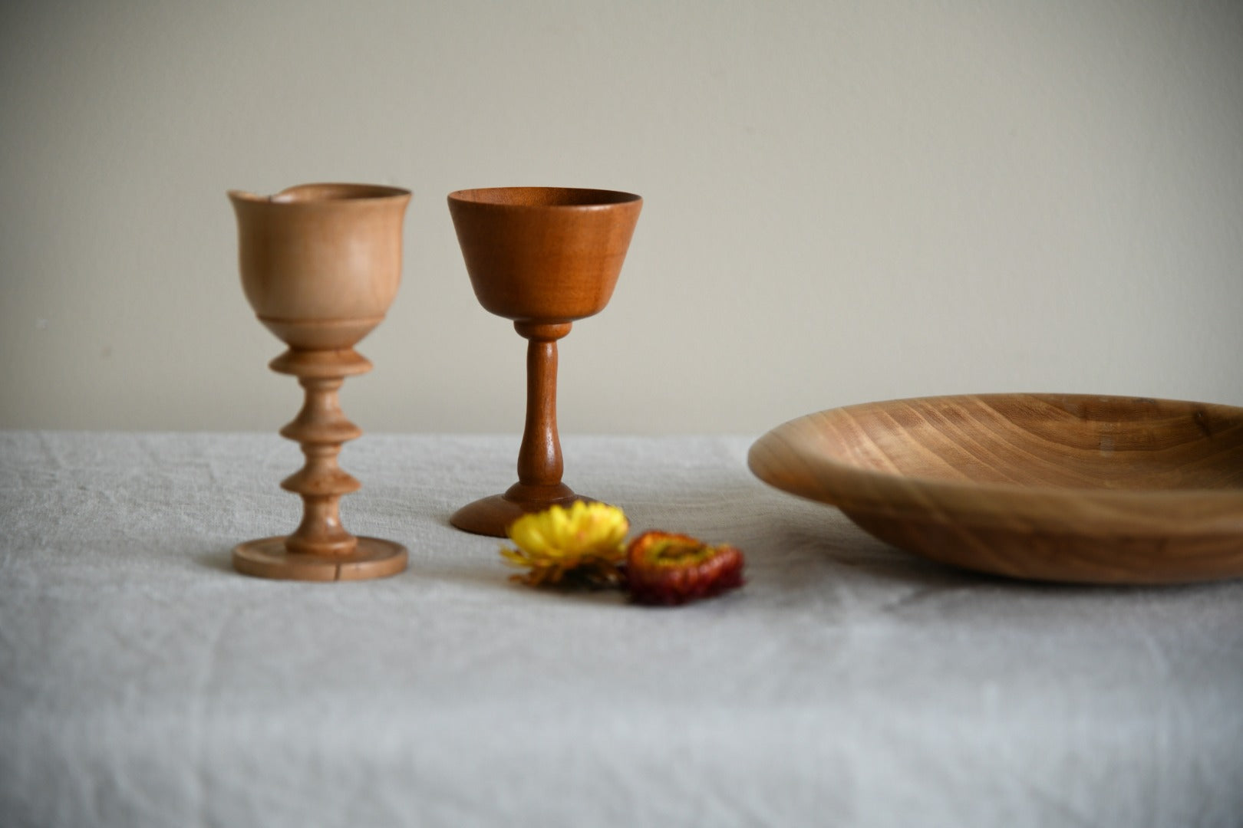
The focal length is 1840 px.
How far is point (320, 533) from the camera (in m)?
0.605
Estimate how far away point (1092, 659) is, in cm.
54.1
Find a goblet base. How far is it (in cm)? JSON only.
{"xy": [320, 565], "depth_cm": 59.6}
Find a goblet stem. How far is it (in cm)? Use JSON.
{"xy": [321, 484], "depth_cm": 59.5}
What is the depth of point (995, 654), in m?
0.544
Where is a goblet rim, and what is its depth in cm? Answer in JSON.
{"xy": [581, 192], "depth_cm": 67.1}
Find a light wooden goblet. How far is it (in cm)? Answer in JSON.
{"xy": [322, 326], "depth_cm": 57.4}
